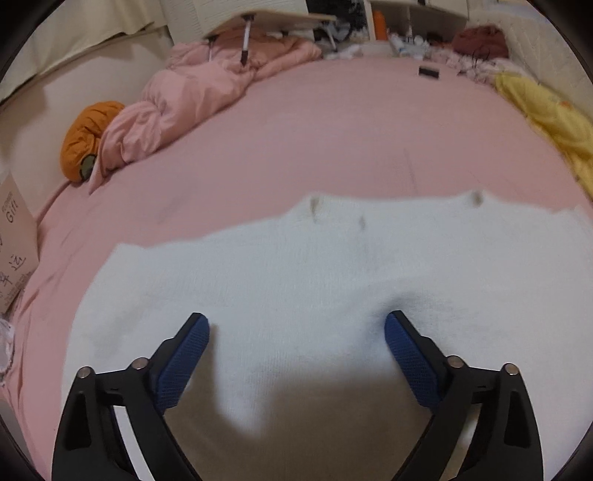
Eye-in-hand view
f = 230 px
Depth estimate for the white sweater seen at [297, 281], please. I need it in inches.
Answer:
5.7
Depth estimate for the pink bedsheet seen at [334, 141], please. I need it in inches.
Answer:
10.3
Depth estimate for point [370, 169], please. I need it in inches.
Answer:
8.4
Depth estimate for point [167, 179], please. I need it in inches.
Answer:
11.8
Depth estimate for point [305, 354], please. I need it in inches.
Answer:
4.5
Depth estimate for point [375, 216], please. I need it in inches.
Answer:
6.5
